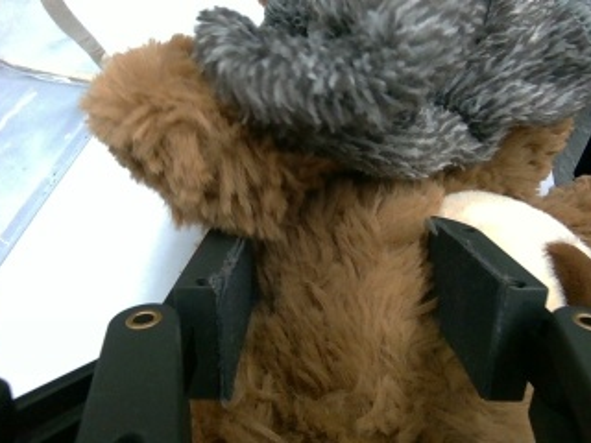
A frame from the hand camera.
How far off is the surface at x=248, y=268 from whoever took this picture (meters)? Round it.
0.09 m
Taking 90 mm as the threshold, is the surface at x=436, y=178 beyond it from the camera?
yes
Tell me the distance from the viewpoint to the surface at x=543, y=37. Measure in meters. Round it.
0.11 m
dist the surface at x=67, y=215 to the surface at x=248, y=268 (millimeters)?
186 mm
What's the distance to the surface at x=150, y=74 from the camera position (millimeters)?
97 mm
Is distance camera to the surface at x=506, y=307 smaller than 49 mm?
no
